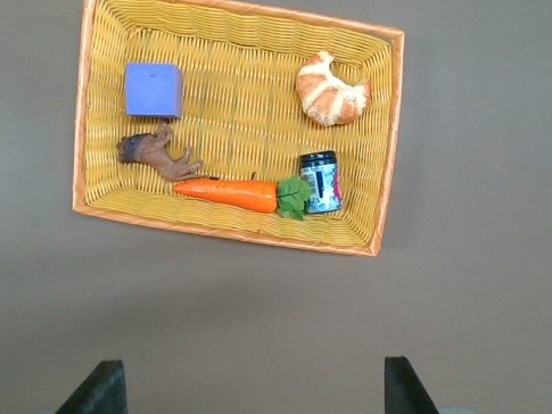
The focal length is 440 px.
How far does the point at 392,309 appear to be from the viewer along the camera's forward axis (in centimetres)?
63.0

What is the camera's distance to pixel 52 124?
610 mm

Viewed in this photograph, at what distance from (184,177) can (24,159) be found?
0.23 metres

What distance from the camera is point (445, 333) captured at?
633 millimetres

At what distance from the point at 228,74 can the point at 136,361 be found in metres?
0.42

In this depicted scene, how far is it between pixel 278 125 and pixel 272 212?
0.12 m

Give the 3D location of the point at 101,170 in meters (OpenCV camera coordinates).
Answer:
(-0.227, -0.048, 0.579)

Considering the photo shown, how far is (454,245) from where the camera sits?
0.62m

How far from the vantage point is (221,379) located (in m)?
0.63

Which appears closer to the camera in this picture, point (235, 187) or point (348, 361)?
point (235, 187)

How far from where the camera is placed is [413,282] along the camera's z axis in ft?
2.06

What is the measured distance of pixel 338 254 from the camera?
1.872 feet

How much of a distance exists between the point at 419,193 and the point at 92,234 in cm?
46.3

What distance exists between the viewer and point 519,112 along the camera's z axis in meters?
0.61

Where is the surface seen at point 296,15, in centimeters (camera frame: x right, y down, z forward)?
(2.5, -23.3, 53.1)

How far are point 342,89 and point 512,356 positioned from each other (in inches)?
18.14

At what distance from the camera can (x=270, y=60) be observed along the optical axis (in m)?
0.60

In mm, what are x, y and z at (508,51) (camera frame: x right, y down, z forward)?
(326, -218, 604)

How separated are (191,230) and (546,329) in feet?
1.74

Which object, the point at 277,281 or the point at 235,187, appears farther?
the point at 277,281

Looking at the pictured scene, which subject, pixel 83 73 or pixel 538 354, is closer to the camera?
pixel 83 73
